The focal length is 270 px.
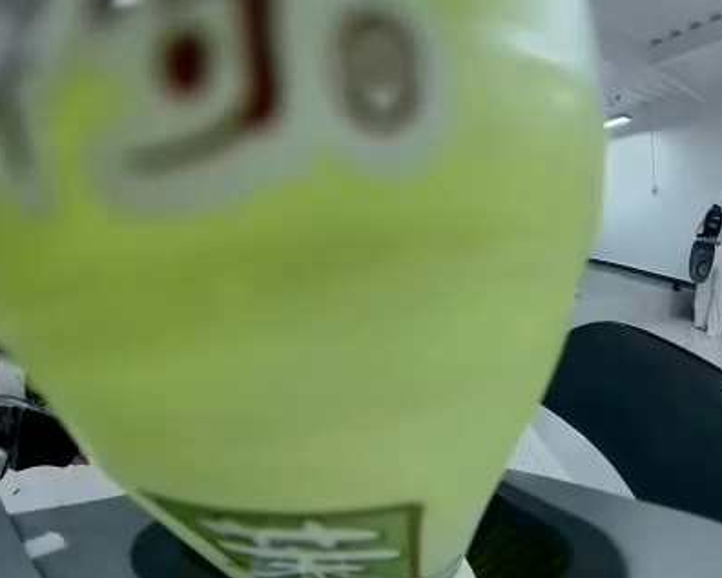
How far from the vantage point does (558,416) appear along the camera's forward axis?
14.54 inches

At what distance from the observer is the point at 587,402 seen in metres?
0.32

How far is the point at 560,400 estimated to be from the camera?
375 millimetres

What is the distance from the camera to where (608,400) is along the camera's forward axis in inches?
11.47

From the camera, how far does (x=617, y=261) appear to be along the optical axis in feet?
11.48

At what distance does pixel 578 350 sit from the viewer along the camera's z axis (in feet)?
1.23

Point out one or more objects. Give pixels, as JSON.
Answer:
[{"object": "bottle", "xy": [279, 219]}]

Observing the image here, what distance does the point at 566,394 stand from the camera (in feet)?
1.21
